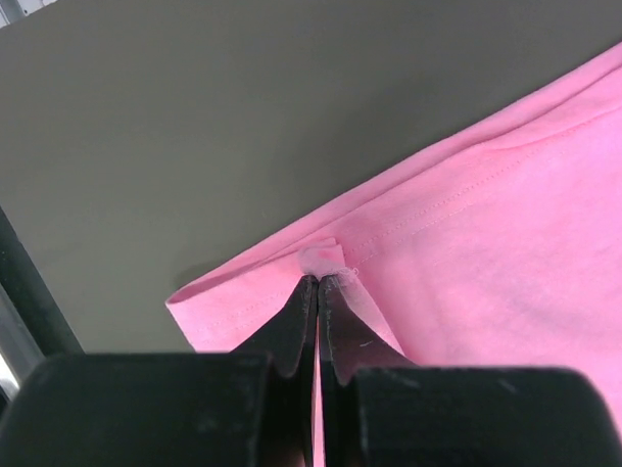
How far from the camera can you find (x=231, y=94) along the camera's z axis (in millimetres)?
164

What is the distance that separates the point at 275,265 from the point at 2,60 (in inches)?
5.58

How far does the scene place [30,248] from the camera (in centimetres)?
18.4

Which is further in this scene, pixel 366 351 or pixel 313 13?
pixel 313 13

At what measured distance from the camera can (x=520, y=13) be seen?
151 mm

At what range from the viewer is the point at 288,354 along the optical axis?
7.7 centimetres

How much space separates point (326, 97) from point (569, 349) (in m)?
0.16

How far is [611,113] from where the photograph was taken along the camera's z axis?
0.15 m

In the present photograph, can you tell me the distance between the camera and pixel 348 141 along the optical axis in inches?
6.50

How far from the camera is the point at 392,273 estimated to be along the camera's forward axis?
0.577 feet

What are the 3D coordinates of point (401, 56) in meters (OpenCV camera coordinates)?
(0.036, -0.070, 0.157)

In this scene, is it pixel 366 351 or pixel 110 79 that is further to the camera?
pixel 110 79

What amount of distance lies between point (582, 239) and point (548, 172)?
34 mm

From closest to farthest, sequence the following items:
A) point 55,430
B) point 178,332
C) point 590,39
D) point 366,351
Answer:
point 55,430, point 366,351, point 590,39, point 178,332

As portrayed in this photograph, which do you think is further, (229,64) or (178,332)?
(178,332)

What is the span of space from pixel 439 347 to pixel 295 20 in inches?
6.06

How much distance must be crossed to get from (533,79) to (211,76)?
0.423 ft

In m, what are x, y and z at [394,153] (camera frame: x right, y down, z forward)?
(0.035, -0.033, 0.165)

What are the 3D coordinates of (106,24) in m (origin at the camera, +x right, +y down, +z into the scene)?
(-0.082, -0.084, 0.160)

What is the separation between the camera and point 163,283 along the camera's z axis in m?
0.18

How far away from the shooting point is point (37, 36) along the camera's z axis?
0.533 feet

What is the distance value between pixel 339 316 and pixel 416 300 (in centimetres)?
8.7

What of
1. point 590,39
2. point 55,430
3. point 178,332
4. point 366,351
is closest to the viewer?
point 55,430
